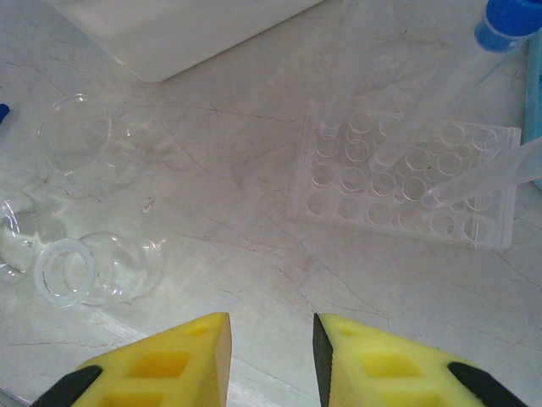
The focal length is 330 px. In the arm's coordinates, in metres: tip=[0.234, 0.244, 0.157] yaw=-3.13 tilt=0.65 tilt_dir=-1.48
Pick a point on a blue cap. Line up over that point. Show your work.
Blue cap: pixel (511, 21)
Spot straight below the gripper: (285, 292)
Offset right in the picture ≈ 0.065 m
Offset up in the picture ≈ 0.078 m
Picture right, in the arm's axes = (cos(yaw), sin(yaw)) = (cos(-3.13), sin(-3.13)) = (-1.000, -0.012)
Picture up, in the arm's axes = (-sin(yaw), cos(yaw)) = (0.012, -1.000)
Move = offset right × picture right + offset up × picture up = 0.065 × (-1.000, -0.012) + 0.078 × (0.012, -1.000) = (-0.064, -0.079) m
Target = tip + move = (0.234, 0.244) + (-0.064, -0.079) = (0.170, 0.165) m
Distance to move = √((-0.064)² + (-0.079)²) = 0.102 m
Lined up before the move (within 0.02 m)? 0.102 ≥ 0.02, so no
